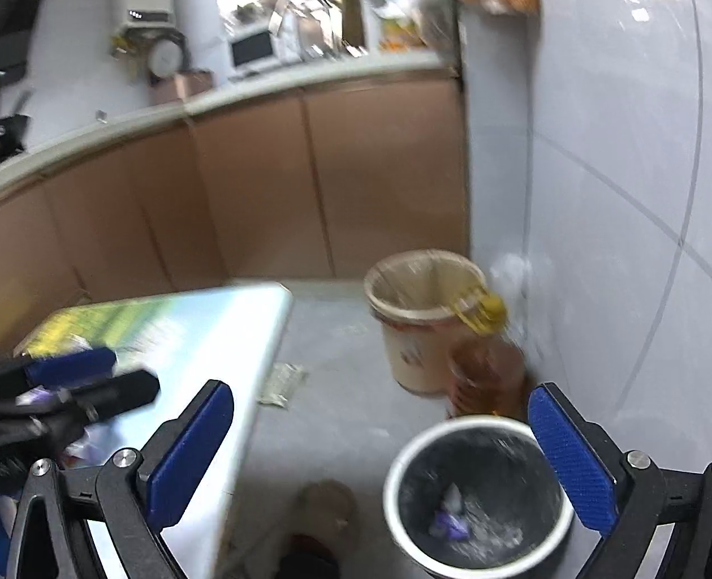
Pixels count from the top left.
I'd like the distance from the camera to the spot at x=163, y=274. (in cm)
About 100.3 cm.
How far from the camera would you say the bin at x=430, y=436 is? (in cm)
Approximately 45.7 cm.
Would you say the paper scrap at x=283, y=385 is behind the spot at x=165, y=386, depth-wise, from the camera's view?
yes
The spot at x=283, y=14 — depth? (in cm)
Looks like 107.2 cm.
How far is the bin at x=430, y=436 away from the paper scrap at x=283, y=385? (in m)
That's roughly 0.580 m.
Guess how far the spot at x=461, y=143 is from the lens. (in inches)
I'd say 34.3 in.
